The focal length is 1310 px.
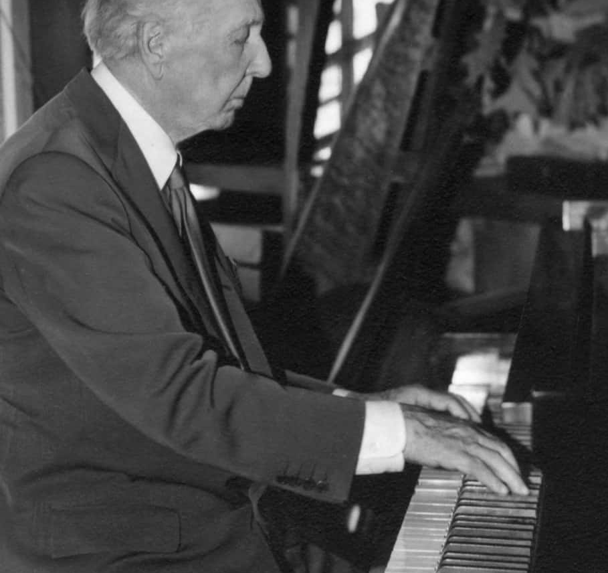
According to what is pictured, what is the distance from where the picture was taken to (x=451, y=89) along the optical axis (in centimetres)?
503

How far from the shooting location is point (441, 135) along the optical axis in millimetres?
4849

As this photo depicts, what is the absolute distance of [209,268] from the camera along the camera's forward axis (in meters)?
2.24

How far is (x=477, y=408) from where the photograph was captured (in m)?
2.71

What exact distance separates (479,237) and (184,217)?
3455 millimetres

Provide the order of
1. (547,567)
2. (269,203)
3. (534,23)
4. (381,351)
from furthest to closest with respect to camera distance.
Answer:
(269,203) > (534,23) > (381,351) > (547,567)

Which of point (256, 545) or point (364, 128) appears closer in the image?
point (256, 545)

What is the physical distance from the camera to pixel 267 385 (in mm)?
1862

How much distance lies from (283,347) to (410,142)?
3.40 ft

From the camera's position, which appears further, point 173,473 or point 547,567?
point 173,473

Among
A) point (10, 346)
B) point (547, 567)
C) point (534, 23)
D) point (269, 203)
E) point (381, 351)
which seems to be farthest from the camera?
point (269, 203)

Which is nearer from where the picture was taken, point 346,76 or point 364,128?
point 364,128

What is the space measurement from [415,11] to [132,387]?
3447 mm

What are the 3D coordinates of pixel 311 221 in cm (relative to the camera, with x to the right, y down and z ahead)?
(3, -25, 508)

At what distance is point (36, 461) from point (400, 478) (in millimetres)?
862

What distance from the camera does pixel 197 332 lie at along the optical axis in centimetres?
209

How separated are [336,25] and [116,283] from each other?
219 inches

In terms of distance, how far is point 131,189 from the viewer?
6.63ft

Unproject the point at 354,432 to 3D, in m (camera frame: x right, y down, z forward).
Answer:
(0.07, 0.20, 1.85)

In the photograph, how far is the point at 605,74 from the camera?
3650mm

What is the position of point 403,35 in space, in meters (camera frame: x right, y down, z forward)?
(0.38, -0.95, 5.04)

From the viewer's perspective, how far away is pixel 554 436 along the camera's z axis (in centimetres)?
186

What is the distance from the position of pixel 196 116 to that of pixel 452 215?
3171 mm
